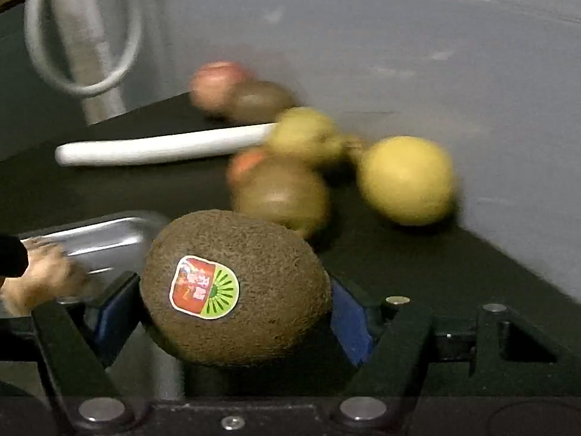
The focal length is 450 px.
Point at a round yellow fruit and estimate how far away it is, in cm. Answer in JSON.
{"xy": [405, 175], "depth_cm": 25.0}
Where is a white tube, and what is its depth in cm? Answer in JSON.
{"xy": [213, 142], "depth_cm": 38.2}
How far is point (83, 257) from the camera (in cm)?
30.2
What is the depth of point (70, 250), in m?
0.307
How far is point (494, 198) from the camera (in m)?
0.238
